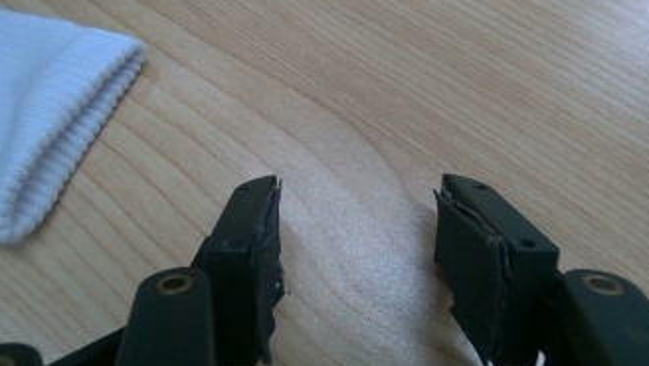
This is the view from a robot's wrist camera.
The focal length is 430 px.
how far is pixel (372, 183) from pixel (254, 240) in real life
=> 5.6 centimeters
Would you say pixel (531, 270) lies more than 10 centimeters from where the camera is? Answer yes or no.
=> No
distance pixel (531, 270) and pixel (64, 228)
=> 11.8 centimeters
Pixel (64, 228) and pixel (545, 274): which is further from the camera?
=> Pixel (64, 228)
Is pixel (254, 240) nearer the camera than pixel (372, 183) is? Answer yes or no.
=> Yes
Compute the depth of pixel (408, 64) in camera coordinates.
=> 13.6 centimeters
